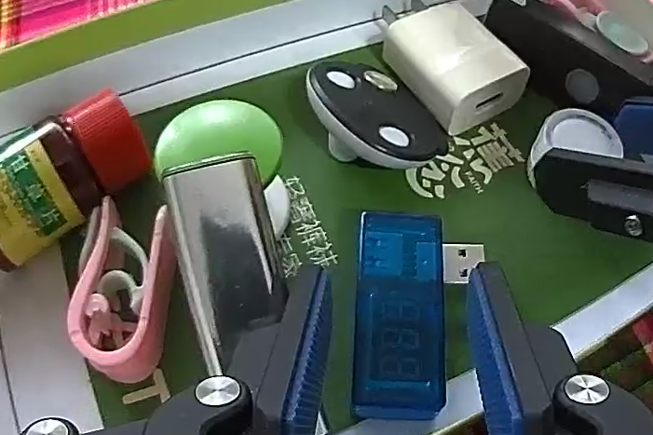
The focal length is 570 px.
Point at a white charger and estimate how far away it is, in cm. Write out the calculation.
Pixel: (440, 51)
Opposite edges: (408, 12), (500, 114)
Size in the image = sqrt((500 - 408)^2 + (114 - 12)^2) = 137 px
Real size ≈ 4.6 cm
Depth = focal length * real size / size in the image = 570 * 4.6 / 137 = 19.1 cm
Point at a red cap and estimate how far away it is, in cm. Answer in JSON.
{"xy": [103, 127], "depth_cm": 14.0}
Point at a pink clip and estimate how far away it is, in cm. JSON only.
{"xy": [93, 324], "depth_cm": 11.9}
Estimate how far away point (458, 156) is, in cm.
18.0
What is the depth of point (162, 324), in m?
0.13
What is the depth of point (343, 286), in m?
0.15
